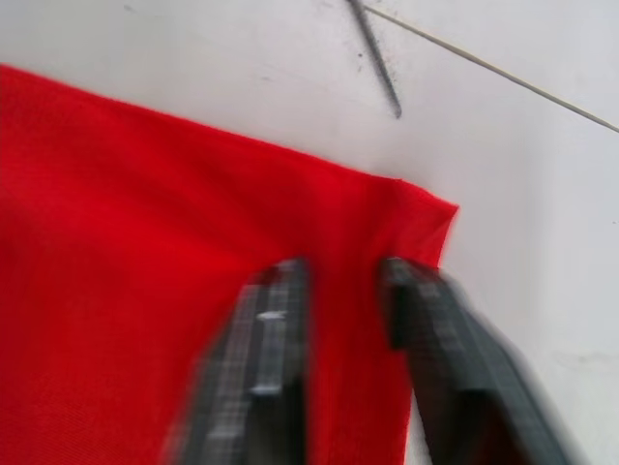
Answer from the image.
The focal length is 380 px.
how far away is point (447,309) from the camera in this shot
In centimeters, please. Leave out the unit.
7.0
How far away from the viewer does point (398,82) sit (centimeters)? Leave out the unit.
10.8
Depth check: is point (125,109) in front of point (552,322) from the camera's point of view?
Yes
What distance separates point (430,260) from the camera (centimeters)? Leave out the unit.
10.2
Give me the direct distance from point (125,109) to point (398,82). In centimeters, please. Leave out the unit.
7.3
Measure how far point (430,260) and point (447,309) are from each other. In centimeters, please. Leave out the unit.
3.4
